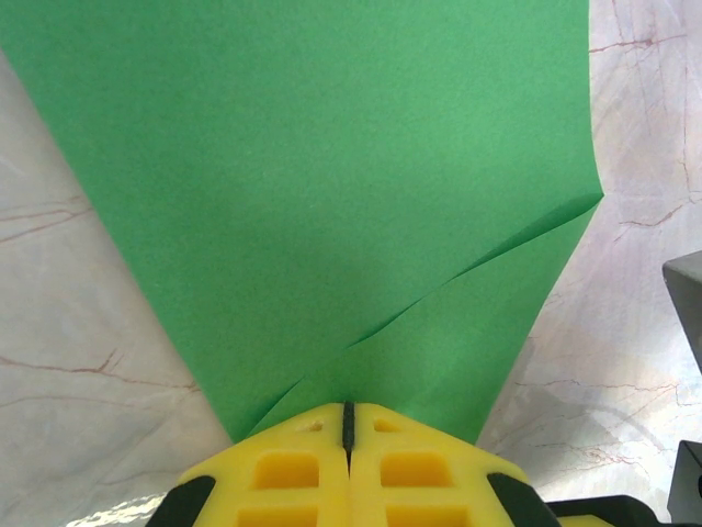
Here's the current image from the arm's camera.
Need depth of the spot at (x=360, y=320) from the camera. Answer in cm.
The camera's distance to the spot at (x=360, y=320) comes out to 8.6cm.
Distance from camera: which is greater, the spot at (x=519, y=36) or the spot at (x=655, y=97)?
From the camera's viewpoint, the farther of the spot at (x=519, y=36) and the spot at (x=655, y=97) is the spot at (x=655, y=97).
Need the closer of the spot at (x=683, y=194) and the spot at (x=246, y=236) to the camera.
For the spot at (x=683, y=194) versus the spot at (x=246, y=236), closer to the camera is the spot at (x=246, y=236).
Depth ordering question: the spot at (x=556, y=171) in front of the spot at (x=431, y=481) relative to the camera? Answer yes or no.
No
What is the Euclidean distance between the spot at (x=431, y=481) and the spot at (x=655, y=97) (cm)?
The straight-line distance between the spot at (x=431, y=481) and the spot at (x=655, y=97) is 10.5cm.
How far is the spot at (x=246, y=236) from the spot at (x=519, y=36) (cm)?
A straight line from the spot at (x=246, y=236) to the spot at (x=519, y=36) would be 6.3cm long.
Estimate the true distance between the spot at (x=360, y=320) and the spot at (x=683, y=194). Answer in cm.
In the real scene, the spot at (x=360, y=320) and the spot at (x=683, y=194) are separated by 11.2cm, point to point.
